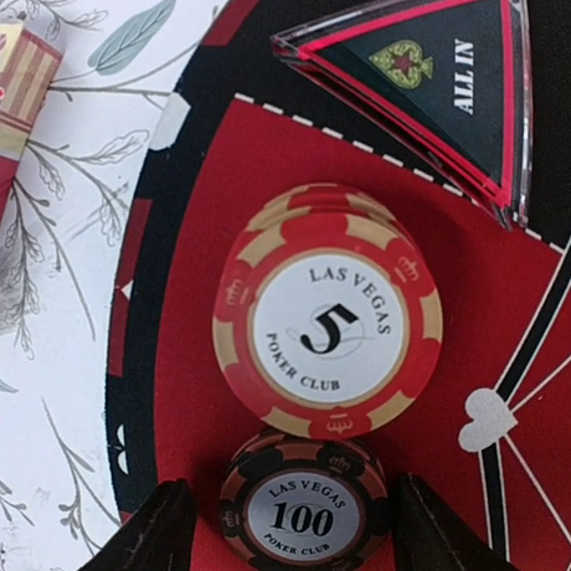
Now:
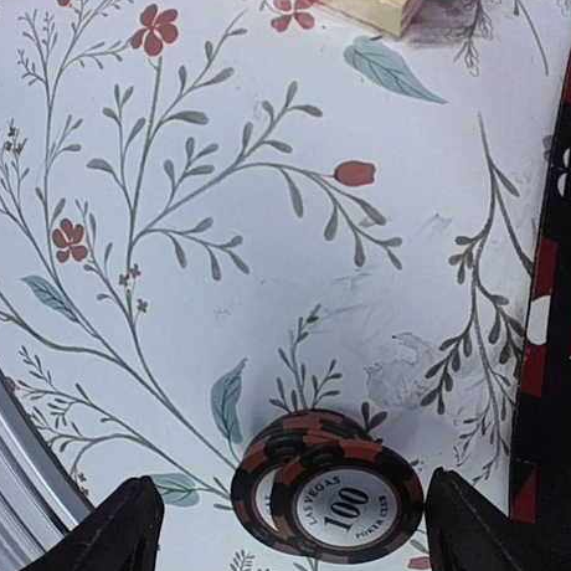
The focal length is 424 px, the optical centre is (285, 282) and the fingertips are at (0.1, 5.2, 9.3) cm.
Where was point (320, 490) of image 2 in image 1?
out of view
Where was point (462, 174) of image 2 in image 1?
[45, 454]
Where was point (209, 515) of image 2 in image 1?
out of view
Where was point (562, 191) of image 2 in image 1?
[126, 469]
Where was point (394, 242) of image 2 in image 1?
[22, 507]
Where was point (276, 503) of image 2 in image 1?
out of view
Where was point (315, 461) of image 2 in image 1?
out of view
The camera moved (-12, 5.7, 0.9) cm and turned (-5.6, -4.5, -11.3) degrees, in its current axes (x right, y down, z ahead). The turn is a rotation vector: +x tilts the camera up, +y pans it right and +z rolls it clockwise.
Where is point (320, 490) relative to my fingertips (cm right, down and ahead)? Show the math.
Match in image 1: out of view, so can't triangulate
Depth by eye ≈ 9.6 cm
Right of the camera ≈ 0.9 cm
Down from the camera ≈ 5.1 cm
Offset = (right, down, depth) − fingertips = (0.9, 5.1, 9.6) − (0.1, 5.2, 9.3) = (0.8, -0.1, 0.3) cm
Between the fingers? yes
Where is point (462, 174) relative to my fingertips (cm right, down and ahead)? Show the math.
Match in image 1: (45, 454)
Lens distortion: too large to triangulate
Depth by eye ≈ 10.7 cm
Right of the camera ≈ 4.9 cm
Down from the camera ≈ -3.0 cm
Offset = (right, down, depth) − fingertips = (4.9, -3.0, 10.7) − (0.1, 5.2, 9.3) = (4.8, -8.2, 1.4) cm
Between the fingers? no
